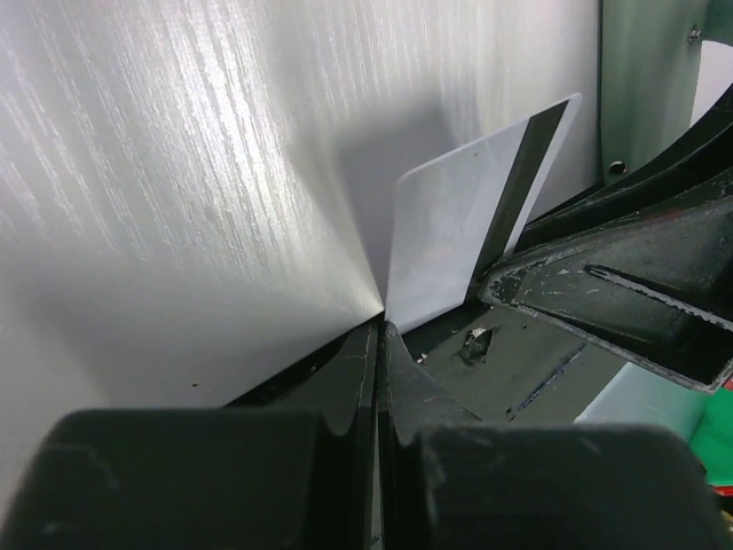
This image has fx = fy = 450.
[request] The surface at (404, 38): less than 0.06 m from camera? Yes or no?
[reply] no
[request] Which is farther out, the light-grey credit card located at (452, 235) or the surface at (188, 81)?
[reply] light-grey credit card located at (452, 235)
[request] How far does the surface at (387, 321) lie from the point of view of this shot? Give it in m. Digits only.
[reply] 0.141
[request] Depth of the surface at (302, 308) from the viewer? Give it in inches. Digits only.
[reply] 4.6
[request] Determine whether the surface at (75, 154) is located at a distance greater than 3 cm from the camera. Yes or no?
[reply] yes
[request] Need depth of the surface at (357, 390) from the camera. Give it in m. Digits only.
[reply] 0.088
